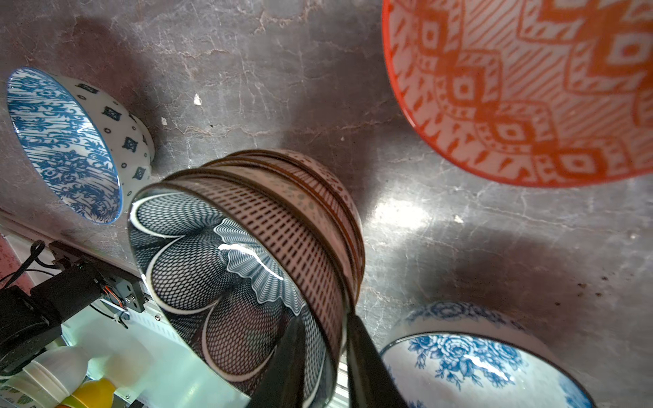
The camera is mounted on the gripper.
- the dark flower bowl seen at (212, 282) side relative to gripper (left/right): left
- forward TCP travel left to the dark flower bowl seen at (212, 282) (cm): 4.6
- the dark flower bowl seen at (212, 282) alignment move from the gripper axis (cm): 7.2 to the left and 2.2 down
